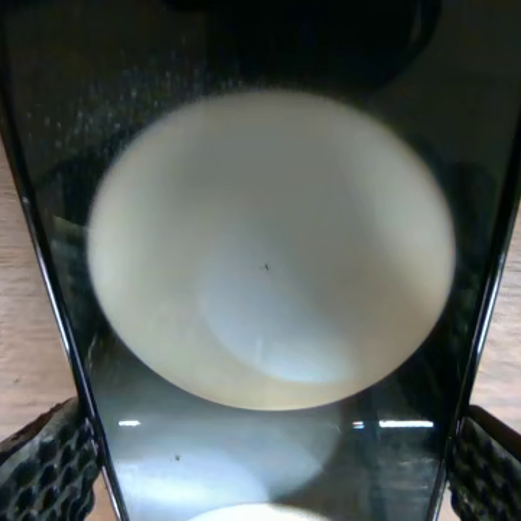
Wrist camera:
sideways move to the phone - Left: 2.4 centimetres
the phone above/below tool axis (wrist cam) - Up: 6.8 centimetres
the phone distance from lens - 6.3 centimetres
